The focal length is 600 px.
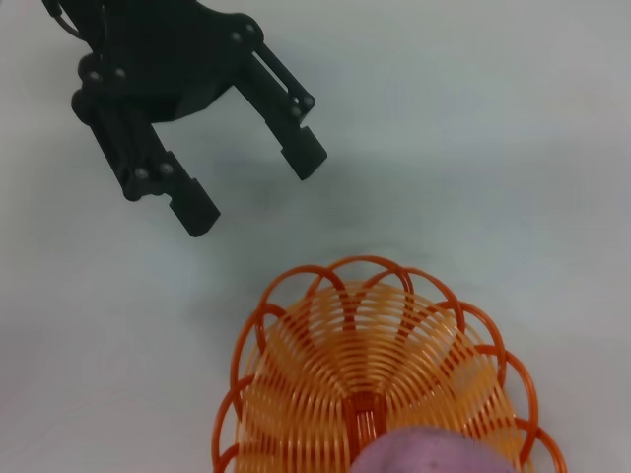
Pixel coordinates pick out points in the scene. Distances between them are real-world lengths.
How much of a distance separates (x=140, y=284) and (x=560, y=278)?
0.698 ft

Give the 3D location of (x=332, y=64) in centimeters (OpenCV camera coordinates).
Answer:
(0.7, -11.7, 40.1)

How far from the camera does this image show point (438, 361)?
0.260 metres

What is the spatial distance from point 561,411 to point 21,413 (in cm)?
23.7

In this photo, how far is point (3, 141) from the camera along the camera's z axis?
354mm

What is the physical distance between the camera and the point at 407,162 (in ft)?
1.155

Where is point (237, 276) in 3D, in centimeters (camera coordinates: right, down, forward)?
(-4.3, 1.9, 30.4)

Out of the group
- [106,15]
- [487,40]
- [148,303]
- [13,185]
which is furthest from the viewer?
[487,40]

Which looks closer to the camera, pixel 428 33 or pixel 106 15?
pixel 106 15

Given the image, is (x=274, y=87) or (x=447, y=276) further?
(x=447, y=276)

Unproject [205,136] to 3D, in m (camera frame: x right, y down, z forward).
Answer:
(-0.070, -0.061, 0.360)

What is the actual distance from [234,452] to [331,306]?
3.02 inches

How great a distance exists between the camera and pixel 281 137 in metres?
0.270

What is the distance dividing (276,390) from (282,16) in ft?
0.944

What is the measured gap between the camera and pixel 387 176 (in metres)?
0.345

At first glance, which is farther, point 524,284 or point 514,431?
point 524,284

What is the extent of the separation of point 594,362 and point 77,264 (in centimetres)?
25.6

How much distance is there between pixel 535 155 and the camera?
0.357 m

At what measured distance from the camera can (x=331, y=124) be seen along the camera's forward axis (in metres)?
0.369

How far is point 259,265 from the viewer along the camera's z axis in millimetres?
308

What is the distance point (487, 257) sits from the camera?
12.35 inches

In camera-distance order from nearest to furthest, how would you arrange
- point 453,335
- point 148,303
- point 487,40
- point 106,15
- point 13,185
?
point 106,15 < point 453,335 < point 148,303 < point 13,185 < point 487,40
